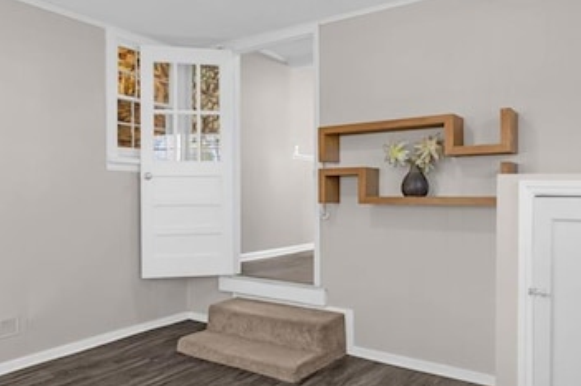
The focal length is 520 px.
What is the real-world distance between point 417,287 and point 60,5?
10.0 ft

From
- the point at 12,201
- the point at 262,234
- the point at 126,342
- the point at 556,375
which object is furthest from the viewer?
the point at 262,234

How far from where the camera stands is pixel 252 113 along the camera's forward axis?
582cm

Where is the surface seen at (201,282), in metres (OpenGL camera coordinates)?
(-0.81, -0.80, -4.55)

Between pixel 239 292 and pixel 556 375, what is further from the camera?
pixel 239 292

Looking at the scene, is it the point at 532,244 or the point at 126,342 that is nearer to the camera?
the point at 532,244

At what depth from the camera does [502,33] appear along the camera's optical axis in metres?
3.35

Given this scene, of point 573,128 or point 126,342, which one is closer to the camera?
point 573,128

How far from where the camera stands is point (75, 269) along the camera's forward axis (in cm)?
356

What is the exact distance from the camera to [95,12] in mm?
3574

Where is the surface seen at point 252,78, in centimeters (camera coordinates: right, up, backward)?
(-45, 126, -582)

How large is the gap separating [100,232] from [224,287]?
1.17 metres

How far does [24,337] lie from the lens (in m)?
3.19

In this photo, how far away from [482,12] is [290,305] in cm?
236

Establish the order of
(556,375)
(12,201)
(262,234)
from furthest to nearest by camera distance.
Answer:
1. (262,234)
2. (12,201)
3. (556,375)

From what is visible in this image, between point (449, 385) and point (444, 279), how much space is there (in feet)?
2.09

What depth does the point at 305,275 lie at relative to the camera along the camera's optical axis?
15.1ft

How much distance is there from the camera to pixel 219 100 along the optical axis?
432 centimetres

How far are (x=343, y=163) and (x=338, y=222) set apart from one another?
1.42ft

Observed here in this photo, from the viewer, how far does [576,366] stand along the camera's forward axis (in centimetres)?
233

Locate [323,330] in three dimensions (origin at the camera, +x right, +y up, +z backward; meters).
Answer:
(0.20, -0.93, -3.56)

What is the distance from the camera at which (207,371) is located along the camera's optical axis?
3302mm

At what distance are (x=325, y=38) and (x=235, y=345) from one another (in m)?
2.29
